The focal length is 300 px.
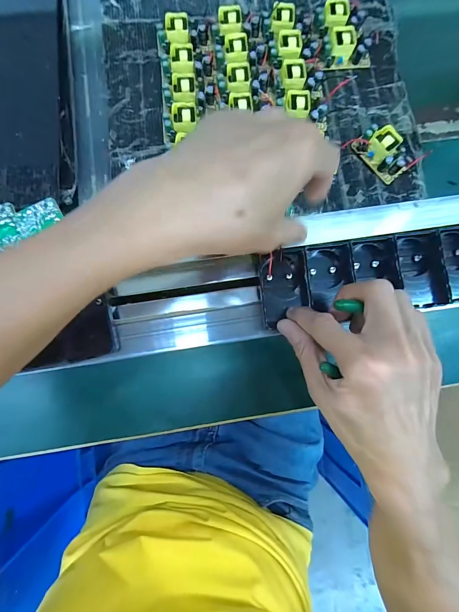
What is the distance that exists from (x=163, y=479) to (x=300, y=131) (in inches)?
16.93

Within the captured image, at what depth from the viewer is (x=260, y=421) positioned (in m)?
0.441

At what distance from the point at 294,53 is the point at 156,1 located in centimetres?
19.1

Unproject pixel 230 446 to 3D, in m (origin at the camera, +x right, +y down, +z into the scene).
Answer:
(0.001, 0.204, 0.438)

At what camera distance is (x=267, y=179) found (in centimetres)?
15.9

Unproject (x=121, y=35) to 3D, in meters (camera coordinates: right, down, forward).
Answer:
(-0.133, -0.330, 0.368)

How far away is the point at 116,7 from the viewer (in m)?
0.372

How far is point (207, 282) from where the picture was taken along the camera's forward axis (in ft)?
0.992

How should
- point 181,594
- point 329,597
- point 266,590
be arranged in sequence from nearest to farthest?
1. point 181,594
2. point 266,590
3. point 329,597

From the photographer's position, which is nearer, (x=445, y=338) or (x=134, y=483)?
(x=445, y=338)

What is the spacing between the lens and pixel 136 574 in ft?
0.961

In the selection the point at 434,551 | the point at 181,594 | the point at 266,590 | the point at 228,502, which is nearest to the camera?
the point at 434,551

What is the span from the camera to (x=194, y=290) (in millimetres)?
303

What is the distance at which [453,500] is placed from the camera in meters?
0.437

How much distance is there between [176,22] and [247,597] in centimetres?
63.2

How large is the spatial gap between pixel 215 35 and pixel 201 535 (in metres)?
0.581

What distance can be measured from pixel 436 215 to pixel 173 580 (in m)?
0.444

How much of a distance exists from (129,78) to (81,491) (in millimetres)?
721

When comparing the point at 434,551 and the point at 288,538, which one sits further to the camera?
the point at 288,538

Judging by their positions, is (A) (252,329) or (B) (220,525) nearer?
(A) (252,329)

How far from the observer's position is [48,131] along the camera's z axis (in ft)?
1.109

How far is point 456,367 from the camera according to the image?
36.2 cm

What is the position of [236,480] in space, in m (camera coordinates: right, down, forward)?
(0.010, 0.243, 0.417)
